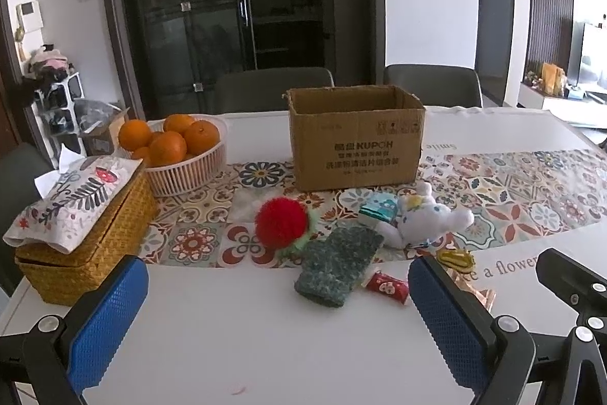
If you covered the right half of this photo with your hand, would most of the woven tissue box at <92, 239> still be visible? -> Yes.
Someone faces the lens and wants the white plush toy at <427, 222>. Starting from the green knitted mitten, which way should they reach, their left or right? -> Left.
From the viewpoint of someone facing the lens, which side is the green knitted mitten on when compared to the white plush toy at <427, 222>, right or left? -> Right.
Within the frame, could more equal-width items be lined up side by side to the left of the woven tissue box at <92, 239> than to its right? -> No.
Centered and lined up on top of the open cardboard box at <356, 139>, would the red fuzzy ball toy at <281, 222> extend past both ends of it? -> No.
